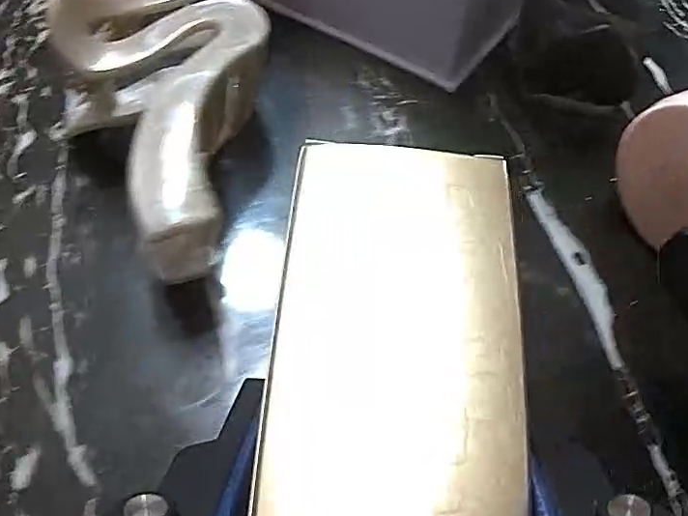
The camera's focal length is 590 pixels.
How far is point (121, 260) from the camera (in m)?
0.145
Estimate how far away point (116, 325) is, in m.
0.135
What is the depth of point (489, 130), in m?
0.187
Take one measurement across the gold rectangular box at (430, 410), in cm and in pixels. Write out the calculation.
True size ≈ 4.2 cm
Edge pixels: (264, 402), (525, 416)
Apparent size = √((525 - 264)² + (416 - 402)²) = 261 px
